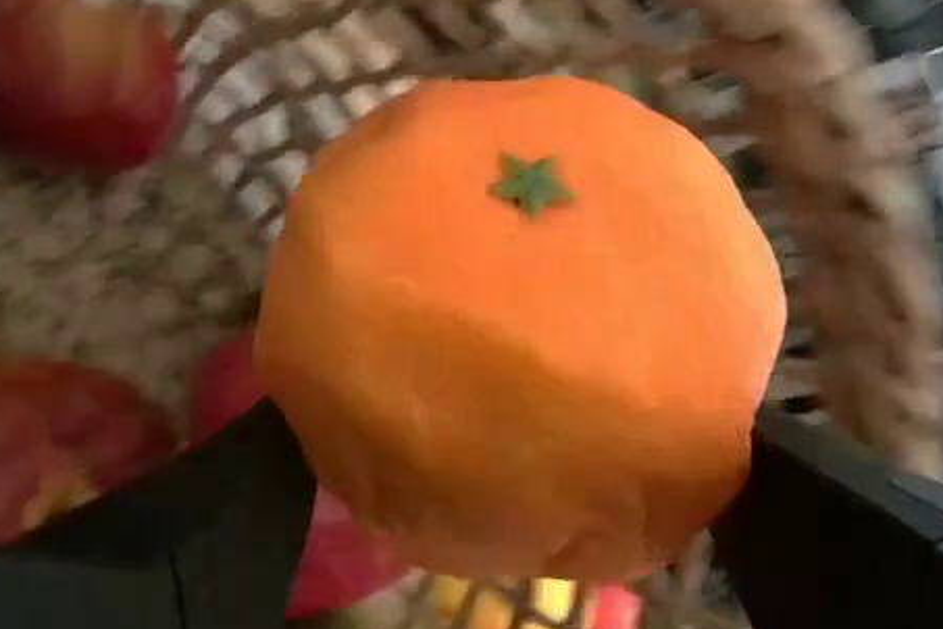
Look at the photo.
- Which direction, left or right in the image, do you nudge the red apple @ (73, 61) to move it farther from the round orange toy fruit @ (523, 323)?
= left
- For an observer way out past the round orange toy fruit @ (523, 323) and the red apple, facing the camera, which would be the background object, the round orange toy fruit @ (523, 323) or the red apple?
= the round orange toy fruit
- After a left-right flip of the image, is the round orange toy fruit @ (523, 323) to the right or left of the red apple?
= left
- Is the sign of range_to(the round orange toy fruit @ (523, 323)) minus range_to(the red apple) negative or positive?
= negative
